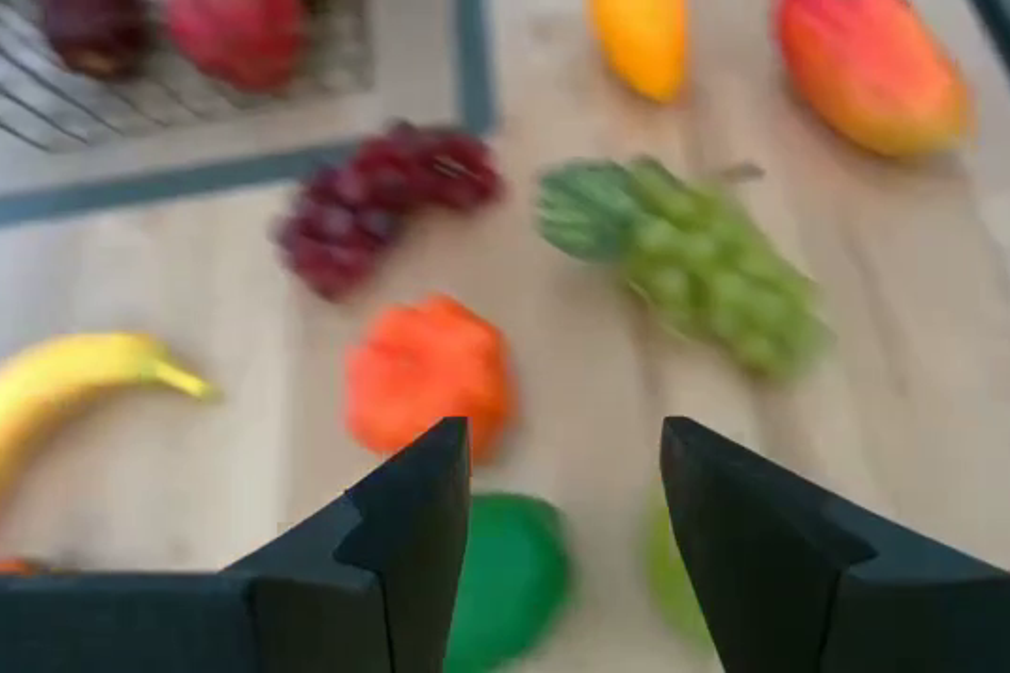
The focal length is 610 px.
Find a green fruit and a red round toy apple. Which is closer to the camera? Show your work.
Green fruit: at (513, 589), depth ~ 22.1 cm
Red round toy apple: at (236, 31), depth ~ 35.9 cm
Depths: 22.1 < 35.9
Closer: green fruit
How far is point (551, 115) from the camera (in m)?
0.37
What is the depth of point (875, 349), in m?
0.29
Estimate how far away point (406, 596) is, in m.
0.07
